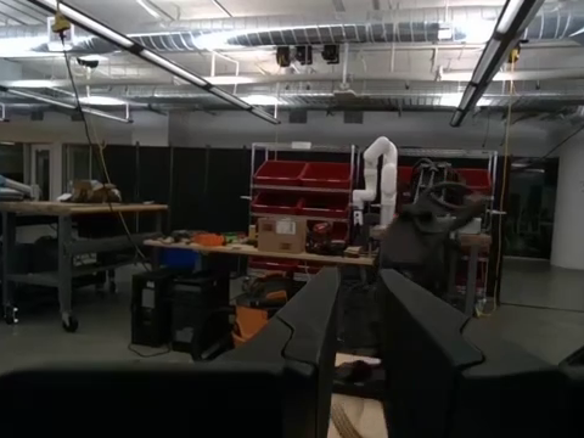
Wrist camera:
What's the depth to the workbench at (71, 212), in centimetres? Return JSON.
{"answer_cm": 341.1}
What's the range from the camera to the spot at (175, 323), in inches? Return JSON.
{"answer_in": 118.8}
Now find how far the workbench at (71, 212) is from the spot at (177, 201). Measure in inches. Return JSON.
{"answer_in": 56.6}
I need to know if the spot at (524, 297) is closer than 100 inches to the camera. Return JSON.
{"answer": false}
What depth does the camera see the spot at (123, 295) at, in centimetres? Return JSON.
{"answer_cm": 429.0}
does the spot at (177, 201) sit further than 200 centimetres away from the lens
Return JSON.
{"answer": true}
